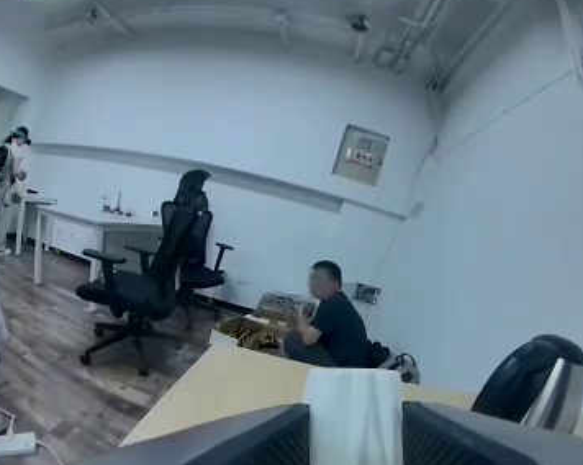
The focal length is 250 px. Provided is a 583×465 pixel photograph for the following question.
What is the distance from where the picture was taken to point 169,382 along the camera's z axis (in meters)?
1.252

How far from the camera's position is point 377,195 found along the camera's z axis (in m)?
2.374

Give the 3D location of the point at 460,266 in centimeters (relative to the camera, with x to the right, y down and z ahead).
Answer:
(100.3, 17.1, 124.7)

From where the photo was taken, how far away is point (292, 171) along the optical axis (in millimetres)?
2514

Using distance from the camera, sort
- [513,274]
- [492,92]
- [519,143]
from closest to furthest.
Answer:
1. [513,274]
2. [519,143]
3. [492,92]

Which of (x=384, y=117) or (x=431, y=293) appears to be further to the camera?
(x=384, y=117)

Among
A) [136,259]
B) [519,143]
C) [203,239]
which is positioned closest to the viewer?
[519,143]

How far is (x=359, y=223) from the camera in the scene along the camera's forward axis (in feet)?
7.903

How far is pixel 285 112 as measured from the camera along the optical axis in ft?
8.318

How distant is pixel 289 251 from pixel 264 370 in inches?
84.70

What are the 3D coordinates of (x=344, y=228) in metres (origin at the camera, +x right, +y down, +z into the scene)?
(0.521, -0.049, 2.434)

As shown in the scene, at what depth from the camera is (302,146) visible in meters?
2.503

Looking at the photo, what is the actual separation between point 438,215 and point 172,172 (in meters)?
2.689

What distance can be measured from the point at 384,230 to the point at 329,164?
84.4cm

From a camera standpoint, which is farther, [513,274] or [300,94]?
[300,94]

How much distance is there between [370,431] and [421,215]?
7.894ft

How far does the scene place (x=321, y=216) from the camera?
2.512 metres

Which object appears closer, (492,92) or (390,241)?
(492,92)

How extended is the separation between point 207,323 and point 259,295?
0.645 m

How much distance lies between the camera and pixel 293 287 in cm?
254.4

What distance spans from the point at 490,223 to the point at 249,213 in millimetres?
2141

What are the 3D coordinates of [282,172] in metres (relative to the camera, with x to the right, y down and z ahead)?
(-0.096, -0.595, 2.529)

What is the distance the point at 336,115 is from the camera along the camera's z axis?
2463mm
